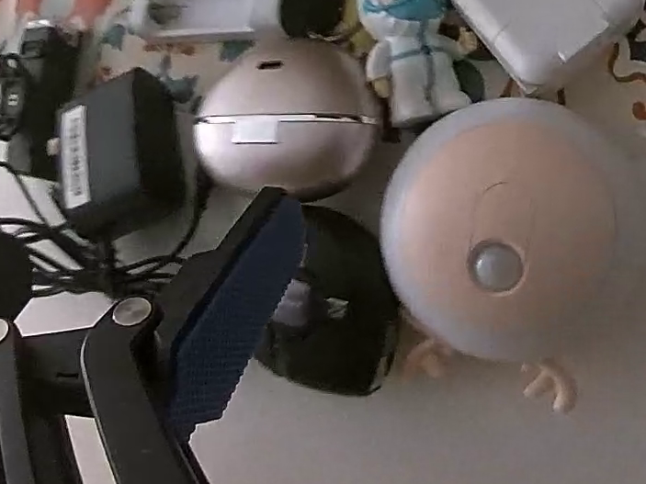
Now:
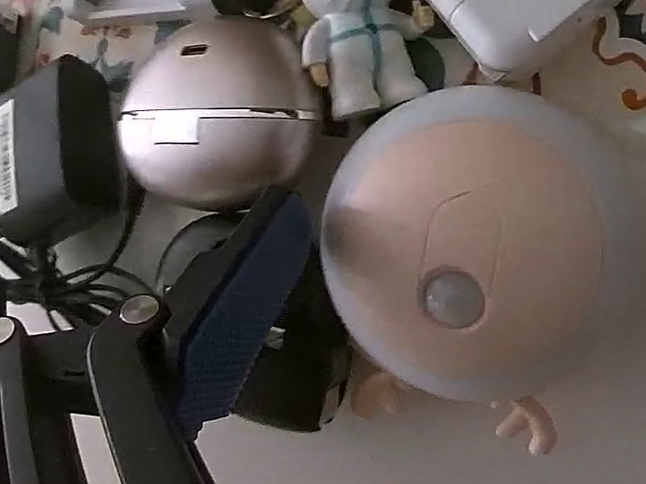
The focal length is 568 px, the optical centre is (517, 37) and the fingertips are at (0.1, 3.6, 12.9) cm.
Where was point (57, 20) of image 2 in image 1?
[119, 36]
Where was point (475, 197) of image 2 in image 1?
[513, 186]
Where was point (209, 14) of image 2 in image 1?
[277, 35]
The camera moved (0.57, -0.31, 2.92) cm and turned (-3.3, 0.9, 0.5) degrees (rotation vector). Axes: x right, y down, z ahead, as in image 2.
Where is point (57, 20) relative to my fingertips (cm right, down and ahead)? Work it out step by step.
Match in image 1: (119, 36)
Lens distortion: too large to triangulate
Depth ~ 16.8 cm
Right of the camera ~ -18.0 cm
Down from the camera ~ -0.6 cm
From the fingertips = (right, down, depth) - fingertips = (-18.0, -0.6, 16.8) - (0.1, 3.6, 12.9) = (-18.1, -4.2, 3.9) cm
Would closing now pinch that exact spot? no
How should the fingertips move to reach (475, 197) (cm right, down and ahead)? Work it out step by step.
Match in image 1: (513, 186)
Lens distortion: small
Corrected for the turn = (513, 186) rotated by (3.3, -0.9, -0.5) degrees = (505, 152)
Parallax in y = 152 - 197 = -45 px
Pixels from centre = 152 - 37 = 115 px
Depth = (focal length * move down - pixels from centre * move ahead) / parallax = (568 * (-0.31) - 115 * 2.92) / (-45) = (-176.08 - 335.8) / (-45) = -511.88 / (-45) = 11.4 cm
Right of the camera = (x - centre x) * depth / focal length = (475 - 517) * 11.4 / 568 = -0.8 cm
Down from the camera = (y - centre y) * depth / focal length = (197 - 37) * 11.4 / 568 = 3.2 cm
From the fingertips = (right, down, depth) - fingertips = (-0.8, 3.2, 11.4) - (0.1, 3.6, 12.9) = (-0.9, -0.4, -1.5) cm
Would closing now pinch that exact spot? yes
